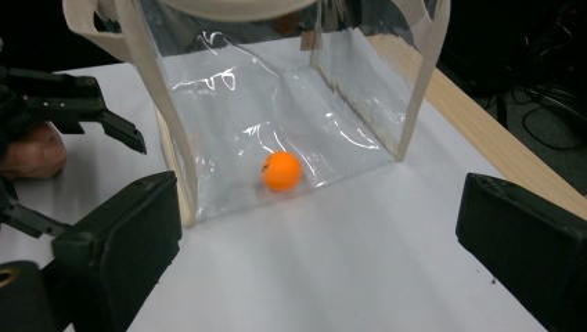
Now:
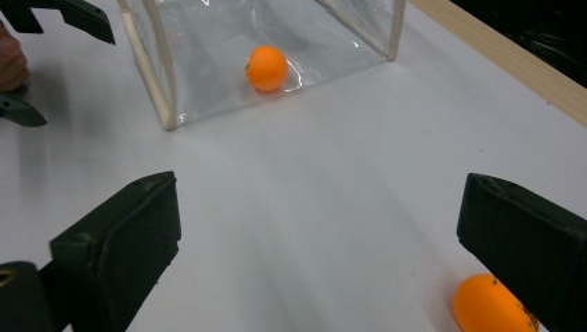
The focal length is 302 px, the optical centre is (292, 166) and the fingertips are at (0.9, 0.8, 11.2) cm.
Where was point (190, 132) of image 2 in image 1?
[206, 229]
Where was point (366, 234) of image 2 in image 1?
out of view
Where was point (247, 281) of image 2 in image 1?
out of view
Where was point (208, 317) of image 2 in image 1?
out of view
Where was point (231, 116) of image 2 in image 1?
[246, 215]
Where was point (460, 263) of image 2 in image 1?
out of view
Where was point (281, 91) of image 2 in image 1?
[294, 192]
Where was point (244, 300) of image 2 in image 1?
out of view
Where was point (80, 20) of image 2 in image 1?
[119, 136]
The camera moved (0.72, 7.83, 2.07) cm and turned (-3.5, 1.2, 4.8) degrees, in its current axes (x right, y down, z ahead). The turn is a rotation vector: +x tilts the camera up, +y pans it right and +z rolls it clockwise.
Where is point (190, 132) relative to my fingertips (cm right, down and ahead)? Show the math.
In image 1: (206, 229)
Lens distortion: small
With the camera's turn undone = (206, 229) rotated by (3.5, -1.2, -4.8) degrees = (205, 217)
Parallax in y = 217 - 132 = 85 px
Pixels from centre = 217 - 166 = 51 px
Depth = (focal length × move down - pixels from centre × move ahead) / parallax = (302 × 7.83 - 51 × 2.07) / 85 = (2364.66 - 105.57) / 85 = 2259.09 / 85 = 26.6 cm
Right of the camera = (x - centre x) × depth / focal length = (190 - 292) × 26.6 / 302 = -9.0 cm
Down from the camera = (y - centre y) × depth / focal length = (132 - 166) × 26.6 / 302 = -3.0 cm
From the fingertips = (right, down, depth) - fingertips = (-9.0, -3.0, 26.6) - (0.9, 0.8, 11.2) = (-9.9, -3.8, 15.4) cm
Between the fingers? no
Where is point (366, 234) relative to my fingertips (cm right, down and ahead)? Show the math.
In image 1: out of view, so can't triangulate
Depth ≈ 21.1 cm
Right of the camera = (x - centre x) × depth / focal length = (366 - 292) × 21.1 / 302 = 5.2 cm
Down from the camera = (y - centre y) × depth / focal length = (234 - 166) × 21.1 / 302 = 4.8 cm
From the fingertips = (right, down, depth) - fingertips = (5.2, 4.8, 21.1) - (0.9, 0.8, 11.2) = (4.3, 4.0, 9.9) cm
Between the fingers? no
